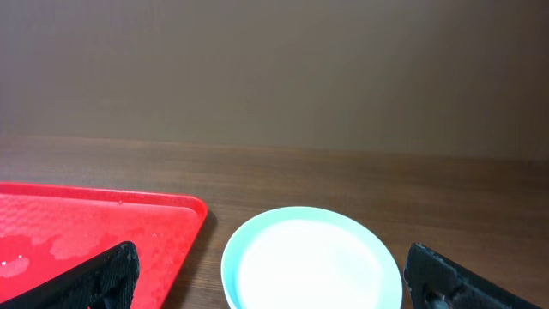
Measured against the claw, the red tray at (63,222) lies left.
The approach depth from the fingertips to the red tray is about 9.2 inches.
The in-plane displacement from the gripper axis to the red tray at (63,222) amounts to 11.5 inches to the left and 6.9 inches down.
